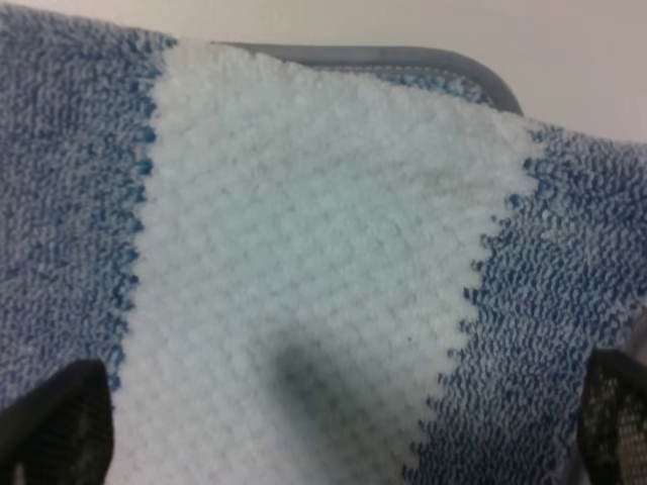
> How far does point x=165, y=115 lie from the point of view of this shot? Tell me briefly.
The photo places point x=165, y=115 at a depth of 0.16 meters.
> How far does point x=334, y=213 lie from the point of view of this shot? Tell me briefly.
The photo places point x=334, y=213 at a depth of 0.16 meters.
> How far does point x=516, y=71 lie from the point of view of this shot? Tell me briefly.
The photo places point x=516, y=71 at a depth of 0.18 meters.
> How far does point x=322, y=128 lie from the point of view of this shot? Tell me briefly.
The photo places point x=322, y=128 at a depth of 0.16 meters.
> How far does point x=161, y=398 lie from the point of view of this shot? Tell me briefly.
The photo places point x=161, y=398 at a depth of 0.18 meters.
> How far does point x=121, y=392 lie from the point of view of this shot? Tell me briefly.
The photo places point x=121, y=392 at a depth of 0.18 meters.
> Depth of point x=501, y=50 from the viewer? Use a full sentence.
From the viewpoint of this photo, point x=501, y=50 is 0.18 meters away.
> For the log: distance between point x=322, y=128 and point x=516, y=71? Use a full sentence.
In the real scene, point x=322, y=128 and point x=516, y=71 are separated by 0.06 meters, point to point.
